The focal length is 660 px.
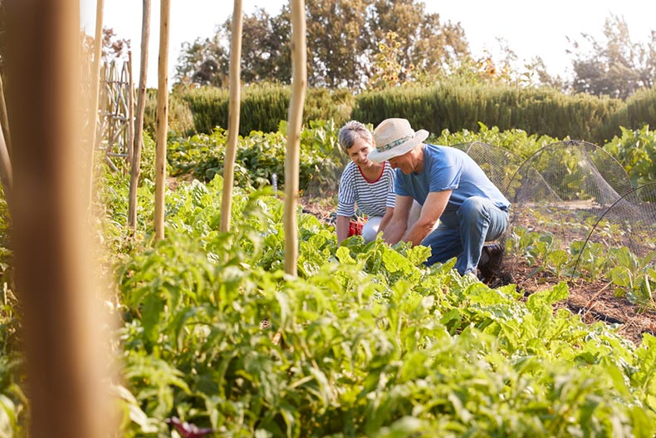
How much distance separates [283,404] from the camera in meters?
1.28

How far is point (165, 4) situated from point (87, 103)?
298 centimetres

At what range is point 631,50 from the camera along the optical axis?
125ft

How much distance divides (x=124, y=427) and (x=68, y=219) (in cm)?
54

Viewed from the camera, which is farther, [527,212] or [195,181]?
[195,181]

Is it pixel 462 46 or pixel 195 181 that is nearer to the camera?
pixel 195 181

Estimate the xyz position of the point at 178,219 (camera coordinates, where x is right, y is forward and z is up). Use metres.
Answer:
(-0.89, 3.96, 0.00)

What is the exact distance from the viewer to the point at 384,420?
49.5 inches

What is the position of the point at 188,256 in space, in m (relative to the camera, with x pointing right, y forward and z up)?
(-0.29, 1.37, -0.08)

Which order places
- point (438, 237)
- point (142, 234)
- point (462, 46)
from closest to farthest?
point (142, 234), point (438, 237), point (462, 46)

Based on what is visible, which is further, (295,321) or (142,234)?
(142,234)

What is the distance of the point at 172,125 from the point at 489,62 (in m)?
8.46

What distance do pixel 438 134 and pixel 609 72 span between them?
2994 centimetres

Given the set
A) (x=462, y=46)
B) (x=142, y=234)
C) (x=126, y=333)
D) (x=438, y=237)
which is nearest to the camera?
(x=126, y=333)

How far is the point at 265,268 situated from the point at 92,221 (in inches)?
58.1

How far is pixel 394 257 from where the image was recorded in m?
3.09

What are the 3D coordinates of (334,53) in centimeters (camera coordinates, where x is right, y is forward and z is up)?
(36, 3800, 947)

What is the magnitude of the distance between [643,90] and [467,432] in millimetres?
14549

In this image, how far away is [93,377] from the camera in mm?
811

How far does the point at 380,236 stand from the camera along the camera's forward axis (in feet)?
11.3

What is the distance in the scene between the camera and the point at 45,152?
0.77 m

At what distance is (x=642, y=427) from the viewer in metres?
1.27

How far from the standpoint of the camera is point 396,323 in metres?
1.53
